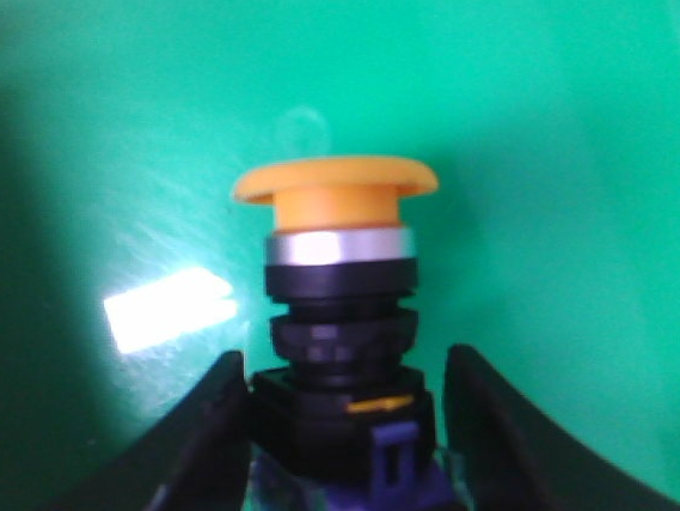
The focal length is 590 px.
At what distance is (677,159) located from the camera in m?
0.170

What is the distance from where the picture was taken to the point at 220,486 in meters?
0.071

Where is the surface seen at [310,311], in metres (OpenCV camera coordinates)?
(-0.005, 0.009, 0.099)

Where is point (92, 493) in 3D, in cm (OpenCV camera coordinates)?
(-2.9, 2.8, 7.1)

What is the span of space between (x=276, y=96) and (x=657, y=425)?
0.463 ft

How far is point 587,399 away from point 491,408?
0.298ft

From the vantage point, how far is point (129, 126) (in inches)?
6.14

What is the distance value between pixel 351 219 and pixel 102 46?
9.9 cm

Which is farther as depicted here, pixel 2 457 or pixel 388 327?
pixel 2 457

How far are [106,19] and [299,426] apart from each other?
0.123 metres

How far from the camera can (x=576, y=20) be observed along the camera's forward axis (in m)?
0.169

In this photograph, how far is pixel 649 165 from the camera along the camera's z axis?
0.170 metres

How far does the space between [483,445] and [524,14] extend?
0.417 ft

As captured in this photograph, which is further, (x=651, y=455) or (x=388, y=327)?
(x=651, y=455)

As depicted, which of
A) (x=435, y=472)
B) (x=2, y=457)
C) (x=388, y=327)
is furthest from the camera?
(x=2, y=457)

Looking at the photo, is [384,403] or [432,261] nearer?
[384,403]

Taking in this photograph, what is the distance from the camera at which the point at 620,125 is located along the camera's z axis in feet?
0.557

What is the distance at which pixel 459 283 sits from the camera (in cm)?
16.4

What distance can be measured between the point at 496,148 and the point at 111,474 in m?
0.131

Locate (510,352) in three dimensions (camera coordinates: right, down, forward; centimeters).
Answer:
(4.8, 2.7, 16.5)

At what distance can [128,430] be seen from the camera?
0.152 metres

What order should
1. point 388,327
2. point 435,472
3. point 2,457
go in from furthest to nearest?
point 2,457 → point 388,327 → point 435,472

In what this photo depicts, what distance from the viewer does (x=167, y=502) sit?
0.069 m
